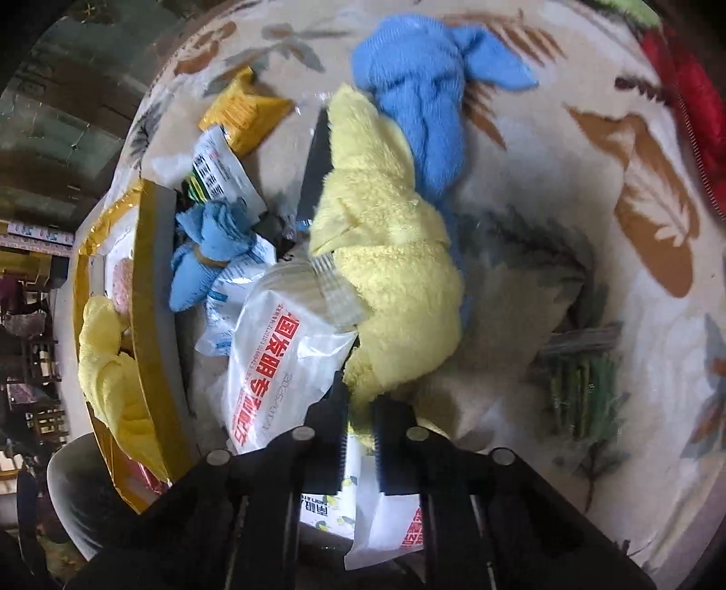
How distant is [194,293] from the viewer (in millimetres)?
151

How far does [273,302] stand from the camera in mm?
119

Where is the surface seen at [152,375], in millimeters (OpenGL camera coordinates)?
(-128, -42, -135)

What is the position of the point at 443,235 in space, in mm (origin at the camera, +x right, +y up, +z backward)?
(32, 28, -101)

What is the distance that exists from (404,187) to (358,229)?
0.086 feet

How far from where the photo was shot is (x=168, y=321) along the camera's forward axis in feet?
0.501

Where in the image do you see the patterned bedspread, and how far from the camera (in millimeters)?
(567,191), 117 millimeters

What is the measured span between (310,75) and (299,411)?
0.234 m

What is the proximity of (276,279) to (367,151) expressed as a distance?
2.67 inches

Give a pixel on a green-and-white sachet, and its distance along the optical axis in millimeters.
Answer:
(217, 173), 153 millimeters

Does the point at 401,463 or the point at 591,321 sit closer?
the point at 401,463

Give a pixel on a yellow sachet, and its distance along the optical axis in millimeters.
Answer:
(244, 114), 151 millimeters

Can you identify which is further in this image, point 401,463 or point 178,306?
point 178,306

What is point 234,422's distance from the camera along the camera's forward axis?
123mm

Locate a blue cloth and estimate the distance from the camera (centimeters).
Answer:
(427, 91), 10.8 centimeters

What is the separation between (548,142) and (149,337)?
10.88 inches

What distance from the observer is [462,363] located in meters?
0.132

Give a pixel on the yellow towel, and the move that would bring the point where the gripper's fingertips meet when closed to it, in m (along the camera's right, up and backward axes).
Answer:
(390, 277), offset (0.010, 0.047, 0.031)

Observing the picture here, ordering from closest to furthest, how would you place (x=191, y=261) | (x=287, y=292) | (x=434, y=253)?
(x=434, y=253), (x=287, y=292), (x=191, y=261)

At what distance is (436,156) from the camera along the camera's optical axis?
0.372ft

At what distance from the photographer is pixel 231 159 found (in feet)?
0.504

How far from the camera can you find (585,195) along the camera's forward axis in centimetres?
11.2
